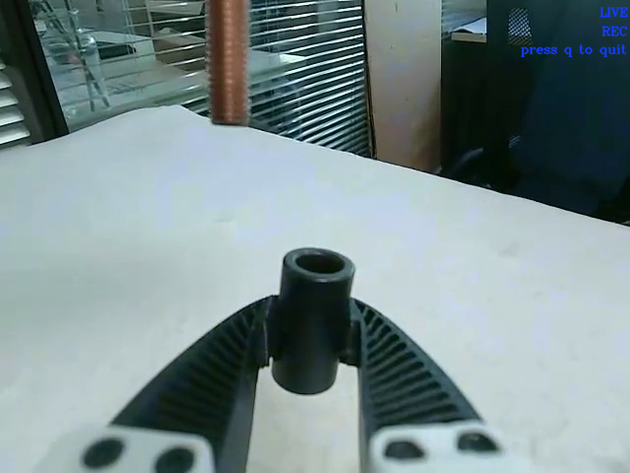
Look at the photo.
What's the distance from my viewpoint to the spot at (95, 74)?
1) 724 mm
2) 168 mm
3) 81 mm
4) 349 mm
1)
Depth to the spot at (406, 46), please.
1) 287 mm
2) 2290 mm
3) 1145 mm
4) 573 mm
3)
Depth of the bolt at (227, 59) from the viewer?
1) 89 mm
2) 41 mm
1)
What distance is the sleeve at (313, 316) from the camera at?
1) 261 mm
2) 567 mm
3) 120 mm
3)
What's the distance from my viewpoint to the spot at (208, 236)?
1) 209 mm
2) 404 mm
2)
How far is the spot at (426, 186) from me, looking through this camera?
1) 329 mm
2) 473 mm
2)
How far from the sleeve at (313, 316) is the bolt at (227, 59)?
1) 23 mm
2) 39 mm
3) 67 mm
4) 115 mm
3)
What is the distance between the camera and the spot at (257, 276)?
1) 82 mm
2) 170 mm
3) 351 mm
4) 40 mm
3)
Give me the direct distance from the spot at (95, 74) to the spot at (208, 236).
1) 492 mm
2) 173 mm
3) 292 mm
1)
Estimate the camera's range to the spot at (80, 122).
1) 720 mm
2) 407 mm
1)
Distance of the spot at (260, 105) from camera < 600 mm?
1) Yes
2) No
2)
